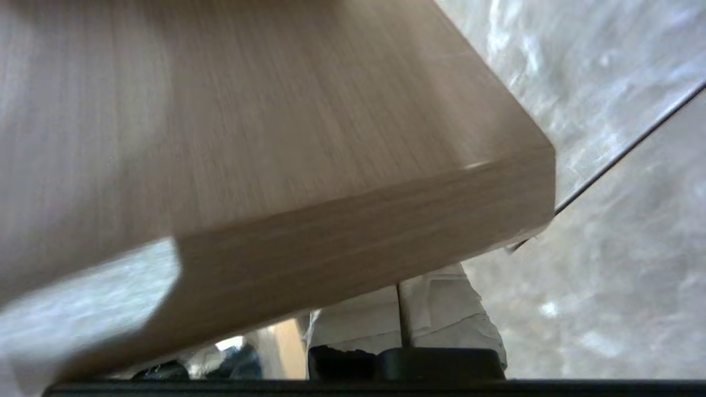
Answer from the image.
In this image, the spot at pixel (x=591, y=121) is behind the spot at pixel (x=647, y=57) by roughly 2.5 cm.
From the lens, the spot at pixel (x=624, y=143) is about 14.1 cm away.
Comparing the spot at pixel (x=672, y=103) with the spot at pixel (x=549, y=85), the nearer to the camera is the spot at pixel (x=672, y=103).
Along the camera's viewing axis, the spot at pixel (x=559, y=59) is 16.0 cm out.
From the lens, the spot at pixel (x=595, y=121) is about 15.0 cm away.
